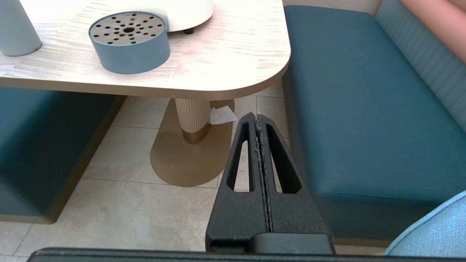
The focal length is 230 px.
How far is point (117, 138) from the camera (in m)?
1.205
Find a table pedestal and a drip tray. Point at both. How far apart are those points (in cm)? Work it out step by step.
Table pedestal: pixel (193, 120), depth ~ 108.3 cm
Drip tray: pixel (129, 43), depth ~ 34.6 cm
Gap across the image ~ 8.4 cm
Depth gap = 108.3 - 34.6 = 73.7 cm
Total distance = sqrt(gap across the image**2 + depth gap**2) = sqrt(8.4**2 + 73.7**2) = 74.2 cm
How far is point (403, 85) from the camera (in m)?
0.823
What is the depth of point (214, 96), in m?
0.361
